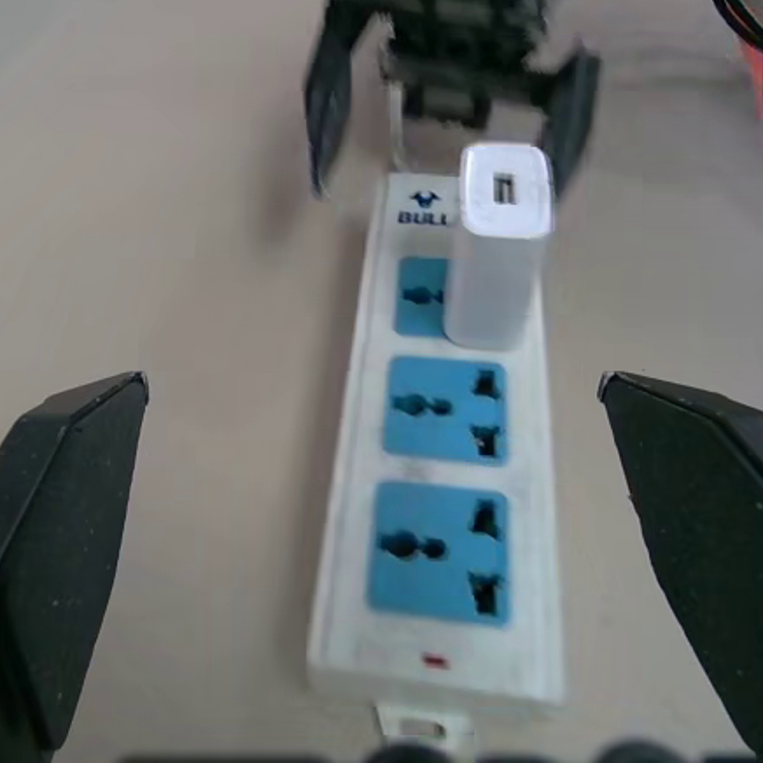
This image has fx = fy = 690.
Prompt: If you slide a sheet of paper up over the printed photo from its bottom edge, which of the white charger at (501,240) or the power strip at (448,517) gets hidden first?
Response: The power strip

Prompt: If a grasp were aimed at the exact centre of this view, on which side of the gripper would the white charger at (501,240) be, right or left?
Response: Right

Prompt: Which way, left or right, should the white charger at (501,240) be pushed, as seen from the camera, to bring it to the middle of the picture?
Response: Left

